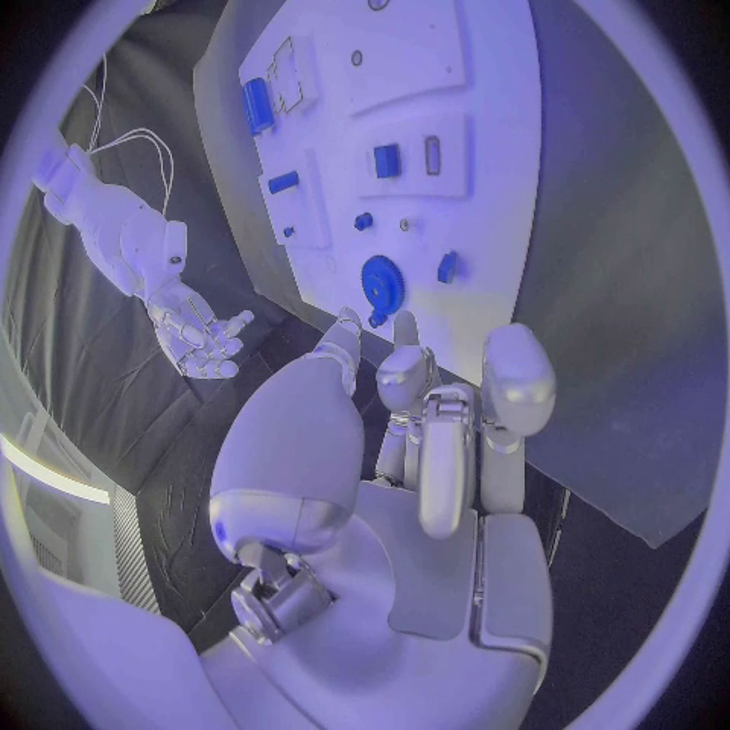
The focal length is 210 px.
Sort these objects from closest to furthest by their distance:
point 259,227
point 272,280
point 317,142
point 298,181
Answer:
point 317,142 < point 298,181 < point 259,227 < point 272,280

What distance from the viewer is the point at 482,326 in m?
0.180

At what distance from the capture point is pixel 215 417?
0.918 metres

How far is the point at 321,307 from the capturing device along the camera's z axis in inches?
15.50

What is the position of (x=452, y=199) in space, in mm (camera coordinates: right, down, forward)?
(67, -108, 137)

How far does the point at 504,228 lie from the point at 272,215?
0.343 meters

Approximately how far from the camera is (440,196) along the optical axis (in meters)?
0.142

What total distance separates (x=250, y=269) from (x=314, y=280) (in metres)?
0.409

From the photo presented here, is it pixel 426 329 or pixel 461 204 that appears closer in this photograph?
pixel 461 204

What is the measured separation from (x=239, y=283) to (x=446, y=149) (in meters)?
1.162

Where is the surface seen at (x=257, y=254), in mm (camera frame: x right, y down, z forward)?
(-307, -252, 490)

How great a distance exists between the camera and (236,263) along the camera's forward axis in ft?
2.922

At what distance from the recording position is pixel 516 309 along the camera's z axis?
0.494 ft

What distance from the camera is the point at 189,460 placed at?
2.592 ft

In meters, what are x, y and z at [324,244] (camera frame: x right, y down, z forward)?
(-0.061, -0.138, 0.263)

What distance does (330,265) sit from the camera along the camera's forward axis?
0.973ft

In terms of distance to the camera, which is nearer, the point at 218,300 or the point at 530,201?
the point at 530,201

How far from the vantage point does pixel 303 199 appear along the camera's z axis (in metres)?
0.232

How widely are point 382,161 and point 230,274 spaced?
3.574ft

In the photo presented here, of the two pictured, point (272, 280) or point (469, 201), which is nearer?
point (469, 201)

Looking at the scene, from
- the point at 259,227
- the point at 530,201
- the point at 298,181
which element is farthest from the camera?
the point at 259,227

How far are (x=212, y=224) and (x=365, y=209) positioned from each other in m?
0.974

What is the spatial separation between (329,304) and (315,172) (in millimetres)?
191
